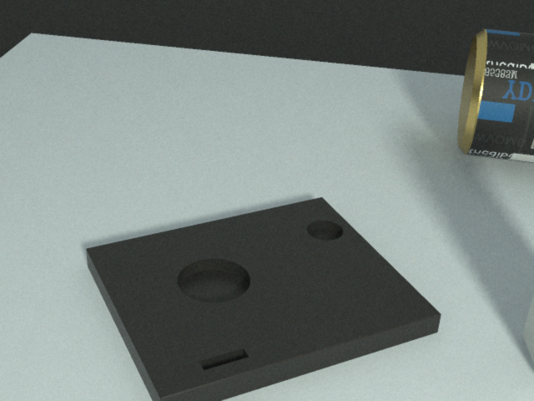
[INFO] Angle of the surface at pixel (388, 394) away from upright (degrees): 90
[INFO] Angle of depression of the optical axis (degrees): 31
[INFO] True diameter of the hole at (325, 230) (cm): 1.8
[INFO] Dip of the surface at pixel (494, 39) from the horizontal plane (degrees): 12
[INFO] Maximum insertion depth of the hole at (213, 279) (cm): 0.6
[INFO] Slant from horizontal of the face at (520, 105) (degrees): 76
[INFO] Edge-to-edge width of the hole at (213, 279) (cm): 3.2
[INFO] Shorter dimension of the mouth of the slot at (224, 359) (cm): 0.5
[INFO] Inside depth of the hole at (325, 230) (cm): 0.5
